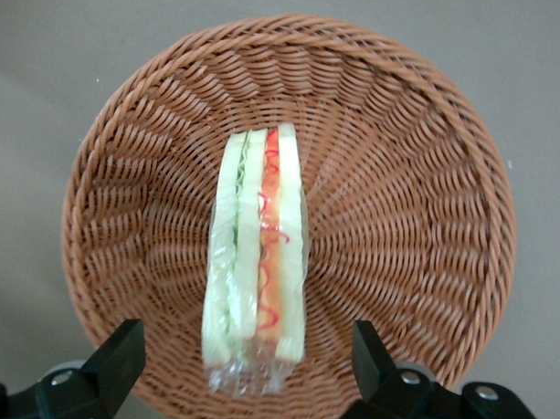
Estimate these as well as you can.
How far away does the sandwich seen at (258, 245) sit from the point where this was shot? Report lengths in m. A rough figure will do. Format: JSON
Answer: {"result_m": 0.18}
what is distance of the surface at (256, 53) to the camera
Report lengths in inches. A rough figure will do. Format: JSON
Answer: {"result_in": 9}
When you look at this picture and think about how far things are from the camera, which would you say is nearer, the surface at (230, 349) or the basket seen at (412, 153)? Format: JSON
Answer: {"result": "surface at (230, 349)"}
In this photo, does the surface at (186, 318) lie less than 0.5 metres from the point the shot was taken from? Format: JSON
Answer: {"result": true}
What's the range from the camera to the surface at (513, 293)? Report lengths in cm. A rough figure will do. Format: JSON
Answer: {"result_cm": 29}
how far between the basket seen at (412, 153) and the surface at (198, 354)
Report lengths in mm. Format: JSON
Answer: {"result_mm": 224}
